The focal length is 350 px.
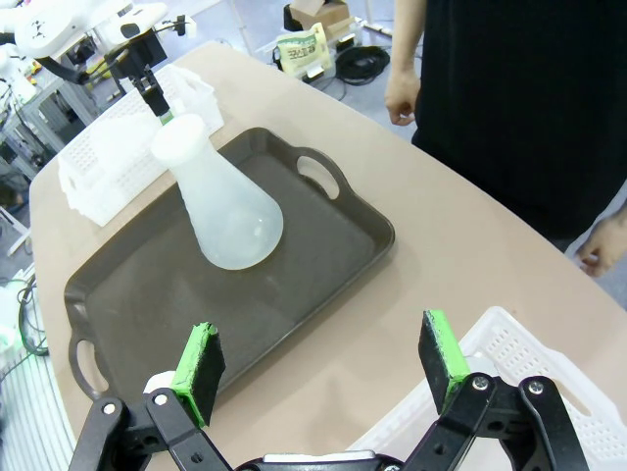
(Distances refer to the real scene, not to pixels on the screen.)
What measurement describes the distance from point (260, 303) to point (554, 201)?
39.6 cm

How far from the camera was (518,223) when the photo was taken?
0.359 meters

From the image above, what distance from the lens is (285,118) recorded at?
0.534 meters

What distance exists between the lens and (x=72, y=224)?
0.541 m

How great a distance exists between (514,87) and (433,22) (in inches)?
5.67

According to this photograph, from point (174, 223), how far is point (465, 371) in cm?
45.0

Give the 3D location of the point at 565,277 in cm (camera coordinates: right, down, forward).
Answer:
(26.9, 3.4, 31.4)

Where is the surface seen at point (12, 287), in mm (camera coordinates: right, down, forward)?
(-797, 108, 685)

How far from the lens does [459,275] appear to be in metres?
0.348

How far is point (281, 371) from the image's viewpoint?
0.340m

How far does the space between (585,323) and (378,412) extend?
23.3cm

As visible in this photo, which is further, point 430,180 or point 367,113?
point 367,113

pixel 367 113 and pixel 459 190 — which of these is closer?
pixel 459 190

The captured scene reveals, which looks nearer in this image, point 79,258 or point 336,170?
point 336,170

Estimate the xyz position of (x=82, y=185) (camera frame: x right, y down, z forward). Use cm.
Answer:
(-43.8, -11.3, 56.4)

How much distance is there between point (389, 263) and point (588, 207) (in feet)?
0.970

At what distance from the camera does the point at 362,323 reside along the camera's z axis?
0.347 meters

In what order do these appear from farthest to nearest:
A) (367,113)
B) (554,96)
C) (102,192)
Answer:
1. (367,113)
2. (102,192)
3. (554,96)

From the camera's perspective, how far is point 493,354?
0.293 meters

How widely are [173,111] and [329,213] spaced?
358 mm

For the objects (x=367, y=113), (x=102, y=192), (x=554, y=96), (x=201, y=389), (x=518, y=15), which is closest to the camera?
(x=201, y=389)

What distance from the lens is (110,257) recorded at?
0.451m

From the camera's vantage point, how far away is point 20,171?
2062mm
